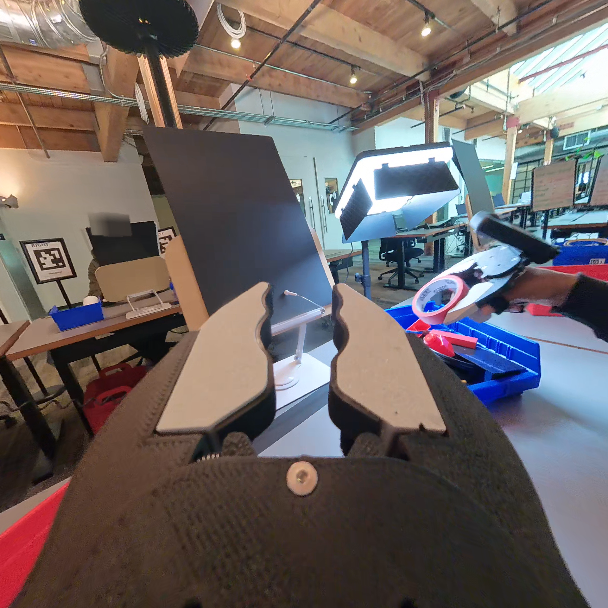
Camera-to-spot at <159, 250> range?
Around 1.47 meters.
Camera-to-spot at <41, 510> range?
Around 0.27 meters.
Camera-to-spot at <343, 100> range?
Around 4.85 meters.
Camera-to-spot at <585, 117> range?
Around 4.75 meters.
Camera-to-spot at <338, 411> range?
Around 0.07 meters.
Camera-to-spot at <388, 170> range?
Around 0.52 meters.
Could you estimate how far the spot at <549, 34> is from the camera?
Around 3.42 meters.
